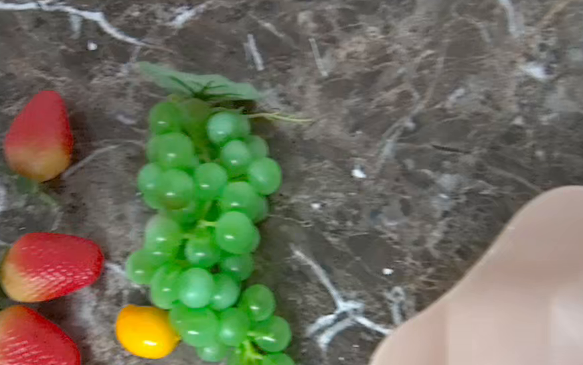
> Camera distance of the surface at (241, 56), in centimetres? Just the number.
30.7
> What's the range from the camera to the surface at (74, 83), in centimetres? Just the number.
32.0
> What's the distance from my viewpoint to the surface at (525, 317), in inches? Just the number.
8.4
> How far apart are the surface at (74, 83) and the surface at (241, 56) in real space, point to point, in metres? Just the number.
0.120
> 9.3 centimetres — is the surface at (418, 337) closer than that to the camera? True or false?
False.
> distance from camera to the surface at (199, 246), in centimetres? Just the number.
22.6
